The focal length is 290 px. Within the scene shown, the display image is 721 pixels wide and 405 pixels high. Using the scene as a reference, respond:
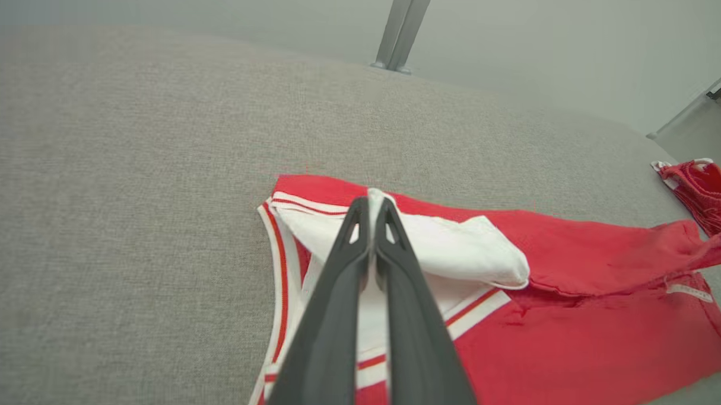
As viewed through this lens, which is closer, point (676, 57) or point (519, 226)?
point (519, 226)

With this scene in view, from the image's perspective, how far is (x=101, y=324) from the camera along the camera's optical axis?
14.9 centimetres

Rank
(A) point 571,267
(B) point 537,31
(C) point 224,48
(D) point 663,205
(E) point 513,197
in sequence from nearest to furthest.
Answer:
(A) point 571,267
(E) point 513,197
(C) point 224,48
(D) point 663,205
(B) point 537,31

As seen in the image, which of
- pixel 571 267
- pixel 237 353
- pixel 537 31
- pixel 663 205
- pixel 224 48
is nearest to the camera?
pixel 237 353

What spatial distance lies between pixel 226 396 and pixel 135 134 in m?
0.199

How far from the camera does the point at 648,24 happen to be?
25.23 inches

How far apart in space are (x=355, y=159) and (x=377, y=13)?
0.495 m

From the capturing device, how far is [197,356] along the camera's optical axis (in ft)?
0.502

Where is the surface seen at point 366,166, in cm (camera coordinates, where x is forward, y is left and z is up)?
(25.5, -0.6, 3.3)

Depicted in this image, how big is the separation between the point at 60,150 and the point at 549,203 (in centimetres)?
42.1

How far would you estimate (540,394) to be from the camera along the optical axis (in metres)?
0.179

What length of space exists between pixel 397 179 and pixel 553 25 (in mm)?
690

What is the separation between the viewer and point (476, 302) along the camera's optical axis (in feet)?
0.642

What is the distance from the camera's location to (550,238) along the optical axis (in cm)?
24.9

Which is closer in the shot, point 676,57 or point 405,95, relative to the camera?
point 405,95

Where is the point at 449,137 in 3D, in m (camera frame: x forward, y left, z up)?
(0.315, -0.099, 0.072)

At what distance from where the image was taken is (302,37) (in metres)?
0.614

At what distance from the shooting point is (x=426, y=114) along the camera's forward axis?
13.18 inches

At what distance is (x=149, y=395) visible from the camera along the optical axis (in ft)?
0.459

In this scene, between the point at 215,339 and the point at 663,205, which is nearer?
the point at 215,339

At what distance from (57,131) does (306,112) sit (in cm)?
19.4

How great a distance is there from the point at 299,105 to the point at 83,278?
0.212 meters

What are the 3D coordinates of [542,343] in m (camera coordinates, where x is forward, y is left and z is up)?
(0.197, -0.125, -0.097)
